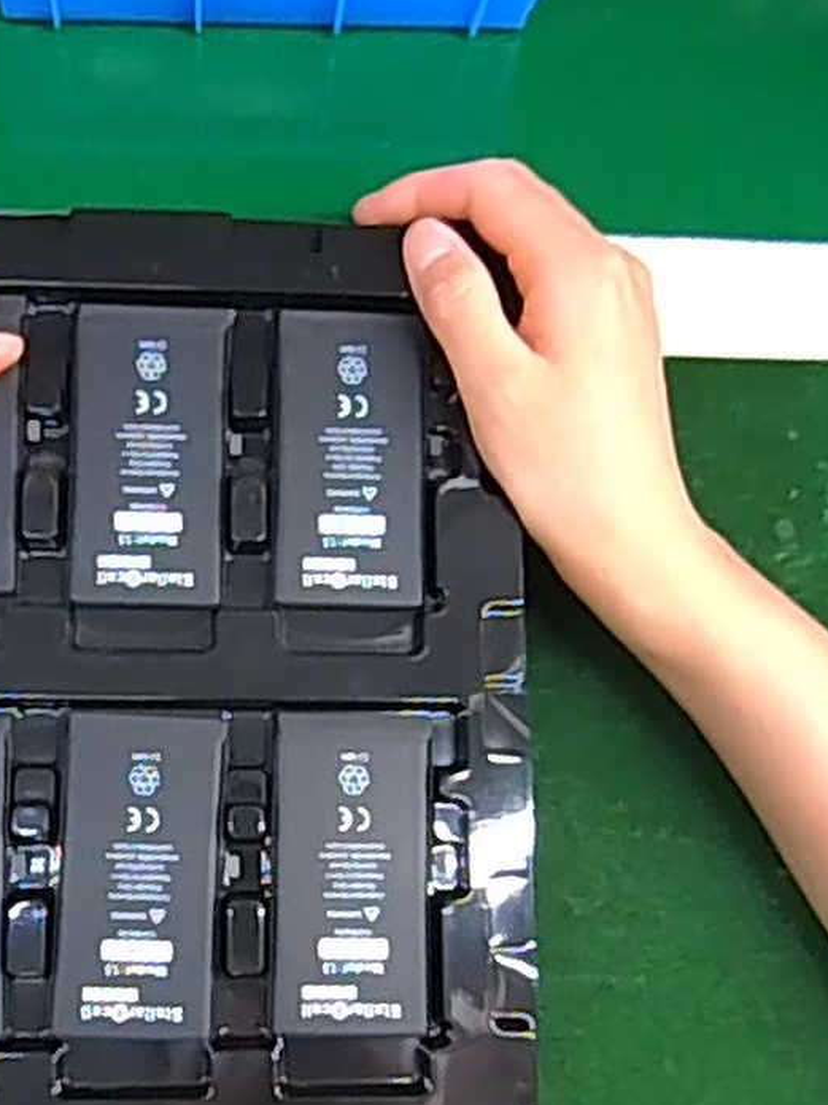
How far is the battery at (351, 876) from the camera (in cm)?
32.9
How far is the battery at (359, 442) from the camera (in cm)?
34.3
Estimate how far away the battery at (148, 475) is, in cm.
34.0
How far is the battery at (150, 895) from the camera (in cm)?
32.4
